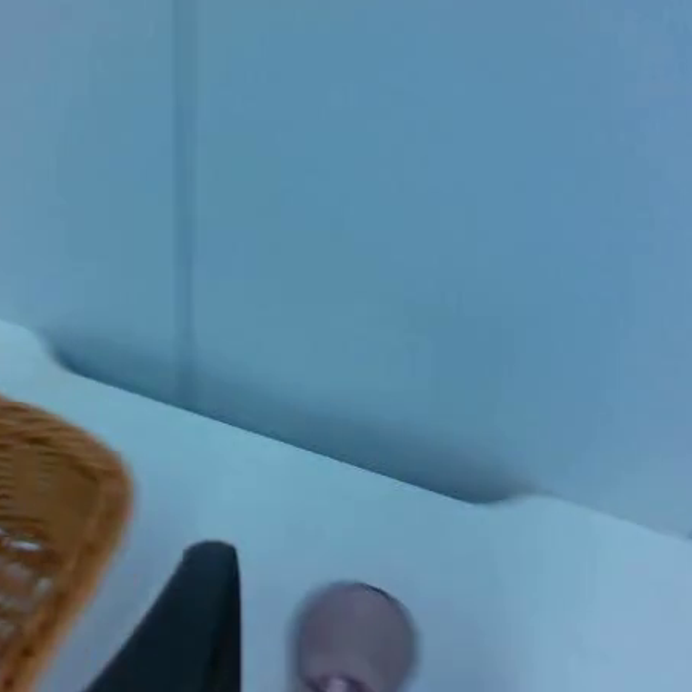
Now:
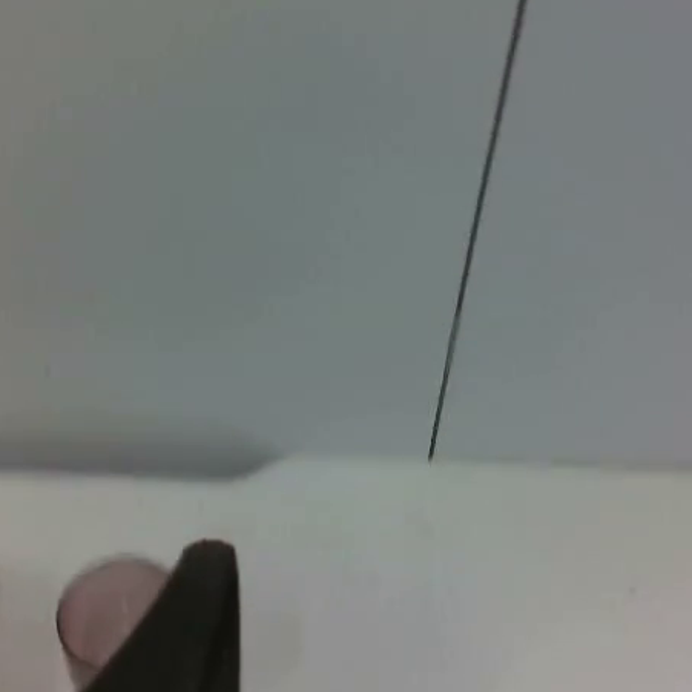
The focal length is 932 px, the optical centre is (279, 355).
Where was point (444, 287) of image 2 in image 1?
out of view
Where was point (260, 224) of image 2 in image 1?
[612, 270]
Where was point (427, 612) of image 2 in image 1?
out of view
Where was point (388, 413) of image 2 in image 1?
[685, 486]
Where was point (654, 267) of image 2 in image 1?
out of view
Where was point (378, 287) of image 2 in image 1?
out of view
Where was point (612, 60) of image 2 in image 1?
out of view
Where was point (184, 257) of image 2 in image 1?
[514, 281]
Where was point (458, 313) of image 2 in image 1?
out of view
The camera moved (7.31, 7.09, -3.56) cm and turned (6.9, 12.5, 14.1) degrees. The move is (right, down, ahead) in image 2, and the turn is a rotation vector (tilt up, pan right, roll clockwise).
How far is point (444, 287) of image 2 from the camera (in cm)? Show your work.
In image 1: out of view, so can't triangulate
Depth ≈ 62.9 cm
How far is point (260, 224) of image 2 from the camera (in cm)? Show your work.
In image 1: (612, 270)
Lens distortion: small
With the camera's turn undone = (612, 270) rotated by (-6.9, -12.5, -14.1) degrees = (381, 333)
Shift in x = 381 − 260 = 121 px
Pixels from centre = 381 − 279 = 102 px
Depth = (focal length × move right − pixels from centre × move ahead) ÷ shift = (932 × 7.31 − 102 × (-3.56)) ÷ 121 = (6812.92 − (-363.12)) ÷ 121 = 7176.04 ÷ 121 = 59.3 cm
